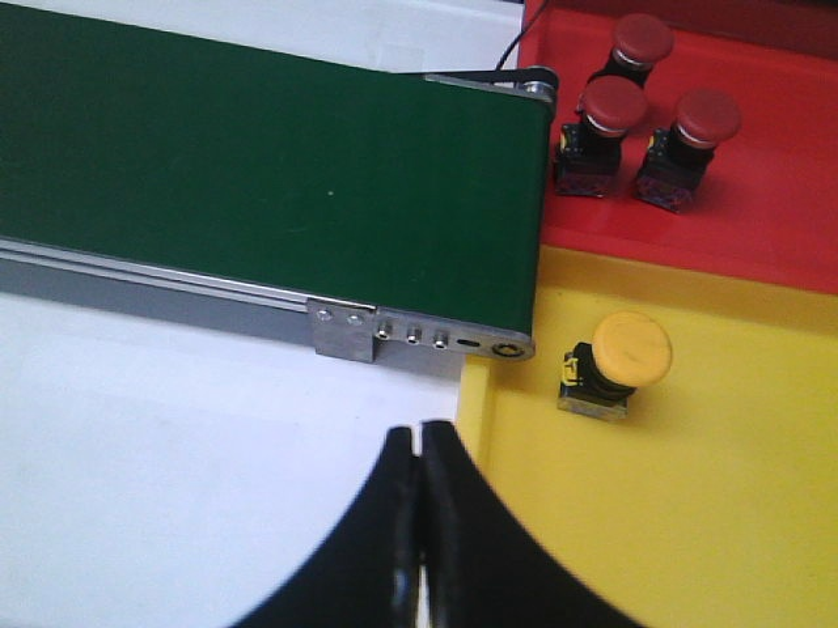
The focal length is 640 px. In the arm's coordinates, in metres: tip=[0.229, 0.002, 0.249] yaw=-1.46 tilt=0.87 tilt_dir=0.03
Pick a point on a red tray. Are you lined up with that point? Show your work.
Red tray: at (773, 196)
Where the gripper would land if it went straight down: (391, 592)
Error right in the image ≈ 0.259 m
Error up in the image ≈ 0.243 m
Image right, in the arm's axes = (cos(yaw), sin(yaw)) = (cos(-1.46), sin(-1.46)) = (0.111, -0.994)
Image up, in the arm's axes = (-sin(yaw), cos(yaw)) = (0.994, 0.111)
Move = error right × image right + error up × image up = 0.259 × (0.111, -0.994) + 0.243 × (0.994, 0.111) = (0.270, -0.230) m
Target = tip + move = (0.229, 0.002) + (0.270, -0.230) = (0.499, -0.228) m
Distance to move = √(0.270² + (-0.230)²) = 0.355 m
Lined up (within 0.02 m)? 0.355 ≥ 0.02, so no
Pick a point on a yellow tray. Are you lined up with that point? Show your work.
Yellow tray: at (707, 525)
Where the gripper would land if it went straight down: (391, 592)
Error right in the image ≈ 0.166 m
Error up in the image ≈ 0.031 m
Image right, in the arm's axes = (cos(yaw), sin(yaw)) = (cos(-1.46), sin(-1.46)) = (0.111, -0.994)
Image up, in the arm's axes = (-sin(yaw), cos(yaw)) = (0.994, 0.111)
Move = error right × image right + error up × image up = 0.166 × (0.111, -0.994) + 0.031 × (0.994, 0.111) = (0.049, -0.162) m
Target = tip + move = (0.229, 0.002) + (0.049, -0.162) = (0.278, -0.160) m
Distance to move = √(0.049² + (-0.162)²) = 0.169 m
Lined up (within 0.02 m)? 0.169 ≥ 0.02, so no
